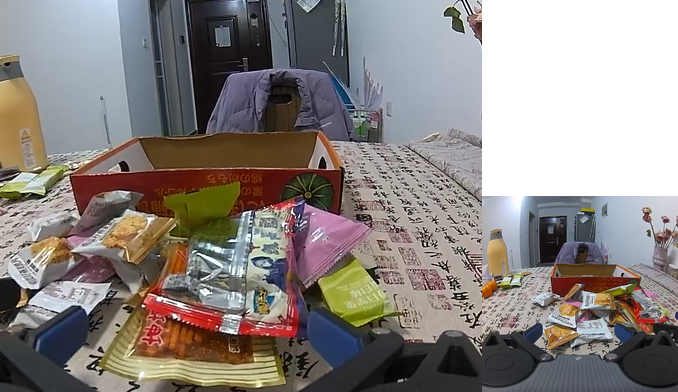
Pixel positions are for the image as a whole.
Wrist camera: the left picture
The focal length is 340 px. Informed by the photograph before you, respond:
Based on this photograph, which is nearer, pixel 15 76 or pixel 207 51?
pixel 15 76

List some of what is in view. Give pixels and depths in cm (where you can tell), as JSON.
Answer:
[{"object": "box", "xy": [207, 179]}, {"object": "red-edged silver packet", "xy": [234, 274], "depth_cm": 19.8}, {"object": "gold spicy-stick packet", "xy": [194, 349], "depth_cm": 17.7}]

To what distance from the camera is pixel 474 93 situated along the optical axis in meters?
0.909

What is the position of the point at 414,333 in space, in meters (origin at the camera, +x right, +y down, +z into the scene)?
(0.133, 0.097, 0.214)

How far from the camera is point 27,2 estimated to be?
248.3cm

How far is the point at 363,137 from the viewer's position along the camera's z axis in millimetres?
2031

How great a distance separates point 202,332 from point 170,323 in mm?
20

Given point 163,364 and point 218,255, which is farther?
point 218,255

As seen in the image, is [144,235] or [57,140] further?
[57,140]

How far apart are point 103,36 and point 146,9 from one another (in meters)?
0.857

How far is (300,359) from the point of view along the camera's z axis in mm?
199

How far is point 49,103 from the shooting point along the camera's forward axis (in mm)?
2854

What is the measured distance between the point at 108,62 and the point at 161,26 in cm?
152.3

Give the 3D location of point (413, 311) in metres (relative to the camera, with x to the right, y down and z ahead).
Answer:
(0.143, 0.089, 0.238)

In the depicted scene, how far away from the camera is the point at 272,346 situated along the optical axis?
0.188 metres

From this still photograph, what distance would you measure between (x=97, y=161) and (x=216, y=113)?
1.032 meters

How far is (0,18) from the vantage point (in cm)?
253.2

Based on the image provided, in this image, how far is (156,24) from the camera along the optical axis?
3.656m
